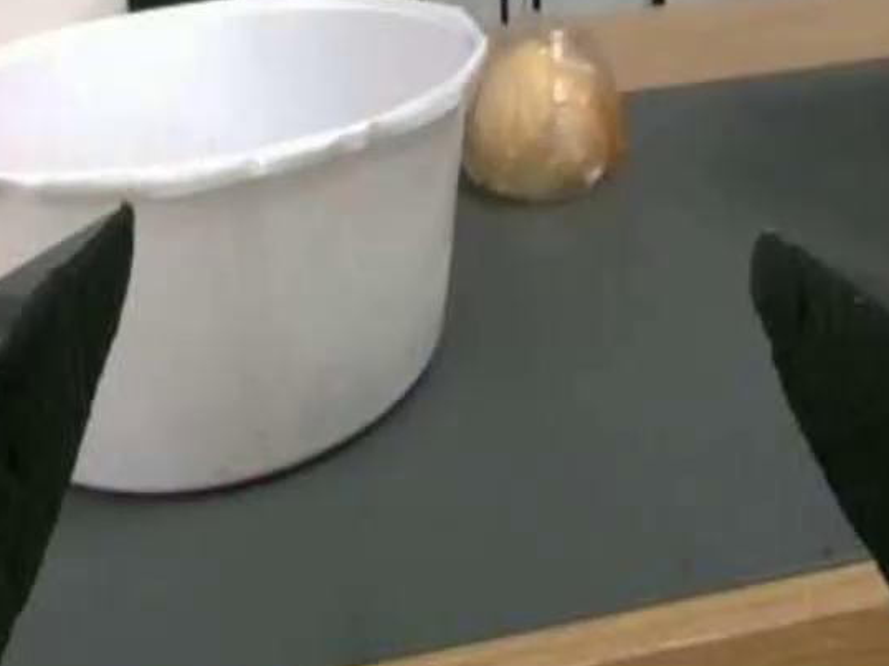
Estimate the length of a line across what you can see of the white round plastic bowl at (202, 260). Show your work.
Actual size ≈ 22.0 cm
Edges: (161, 9), (240, 484)
Size in pixels = √((240 - 161)² + (484 - 9)²) = 482 px
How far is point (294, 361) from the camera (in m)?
0.275
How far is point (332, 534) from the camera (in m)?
0.268
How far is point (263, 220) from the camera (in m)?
0.246
